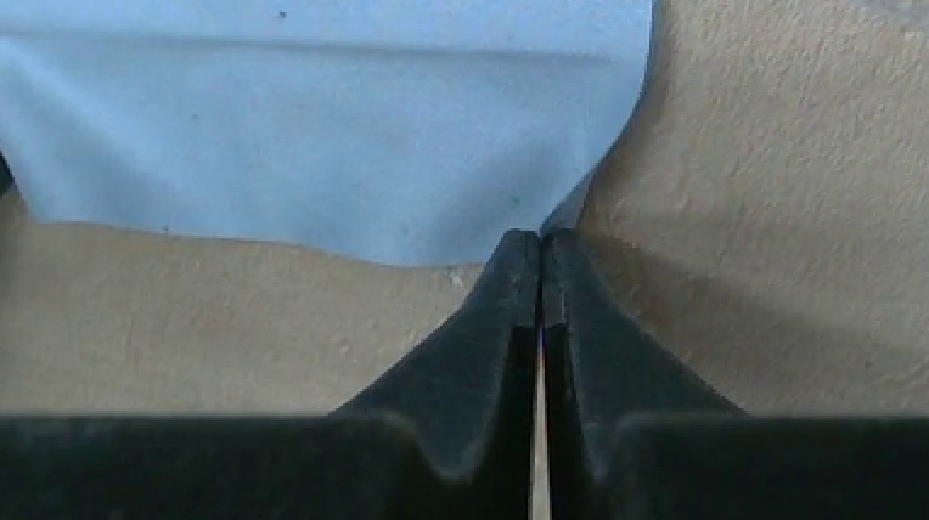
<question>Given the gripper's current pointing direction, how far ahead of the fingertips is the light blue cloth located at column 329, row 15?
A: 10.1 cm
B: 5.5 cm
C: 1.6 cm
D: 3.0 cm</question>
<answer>D</answer>
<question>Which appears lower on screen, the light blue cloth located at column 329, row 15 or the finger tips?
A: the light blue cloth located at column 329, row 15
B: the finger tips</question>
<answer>B</answer>
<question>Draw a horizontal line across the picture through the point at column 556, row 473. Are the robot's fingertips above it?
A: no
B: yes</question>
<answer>B</answer>
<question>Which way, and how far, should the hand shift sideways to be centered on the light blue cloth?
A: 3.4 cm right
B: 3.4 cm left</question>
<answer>B</answer>
